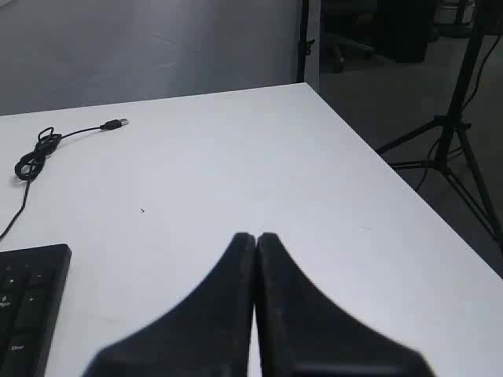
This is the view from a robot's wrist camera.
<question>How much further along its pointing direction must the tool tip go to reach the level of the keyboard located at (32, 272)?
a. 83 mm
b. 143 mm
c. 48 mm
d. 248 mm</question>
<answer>b</answer>
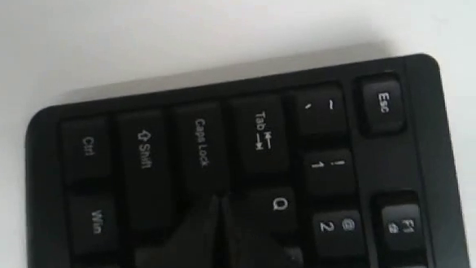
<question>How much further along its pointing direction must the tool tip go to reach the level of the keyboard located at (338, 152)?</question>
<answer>13 mm</answer>
